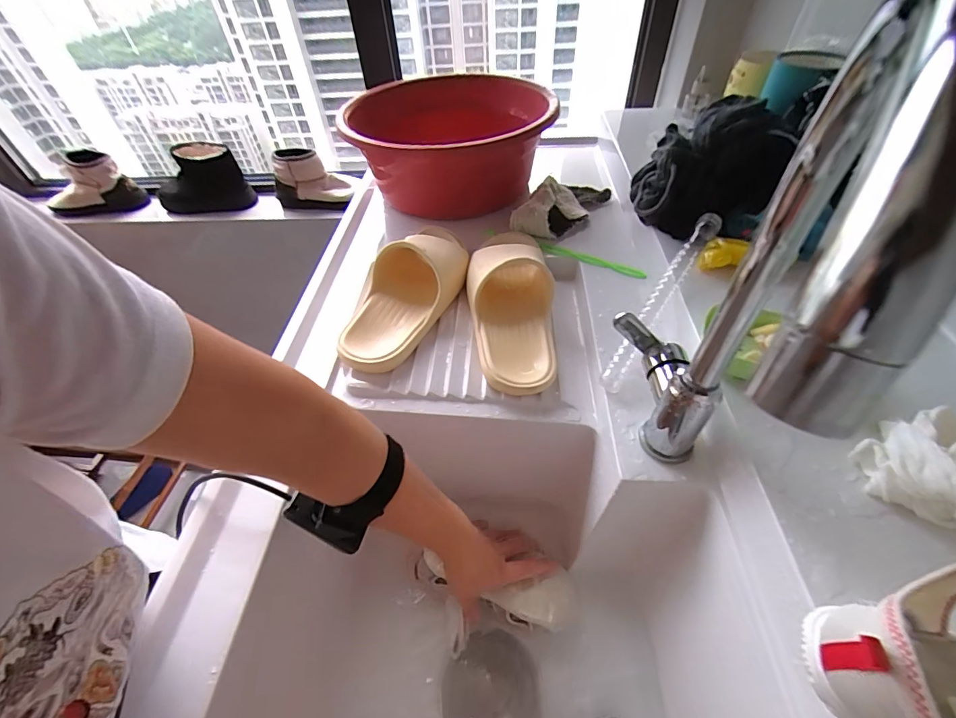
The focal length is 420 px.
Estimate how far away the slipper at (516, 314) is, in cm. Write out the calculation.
Edges: (509, 233), (513, 395)
Physical size across the view ≈ 19.8 cm
Size in pixels = √((513 − 509)² + (395 − 233)²) = 162 px
Depth = focal length × physical size ÷ size in pixels = 420 × 19.8 ÷ 162 = 51.3 cm
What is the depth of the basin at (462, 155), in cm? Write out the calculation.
Edges: (336, 128), (560, 111)
Physical size across the view ≈ 38.2 cm
Size in pixels = √((560 − 336)² + (128 − 111)²) = 225 px
Depth = focal length × physical size ÷ size in pixels = 420 × 38.2 ÷ 225 = 71.3 cm
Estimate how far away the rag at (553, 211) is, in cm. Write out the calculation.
Edges: (511, 229), (610, 189)
Physical size across the view ≈ 16.5 cm
Size in pixels = √((610 − 511)² + (229 − 189)²) = 107 px
Depth = focal length × physical size ÷ size in pixels = 420 × 16.5 ÷ 107 = 64.8 cm
